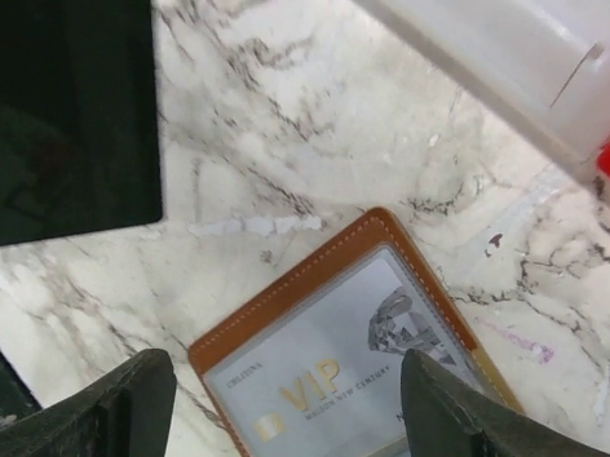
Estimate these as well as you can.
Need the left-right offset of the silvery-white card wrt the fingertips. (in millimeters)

6 millimeters to the right.

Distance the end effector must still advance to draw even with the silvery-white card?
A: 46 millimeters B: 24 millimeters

B

